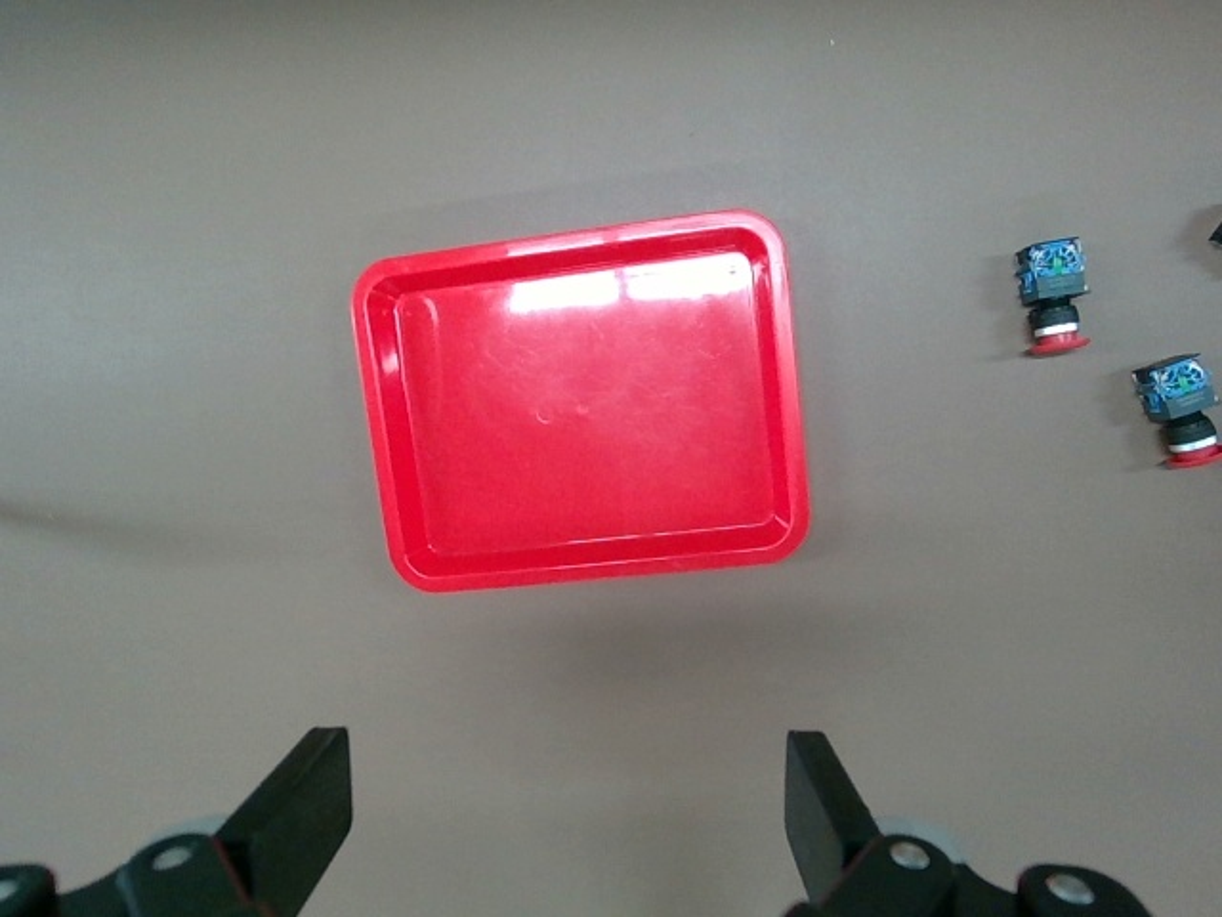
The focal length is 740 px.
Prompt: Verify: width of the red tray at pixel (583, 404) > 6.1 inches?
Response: Yes

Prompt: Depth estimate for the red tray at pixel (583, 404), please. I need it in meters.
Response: About 0.591 meters from the camera.

